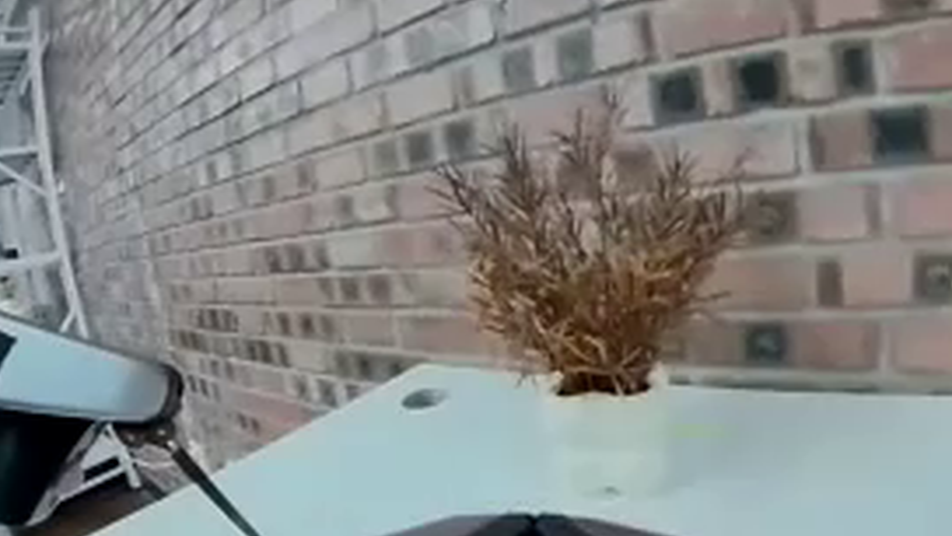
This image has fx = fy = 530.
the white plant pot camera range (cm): 35
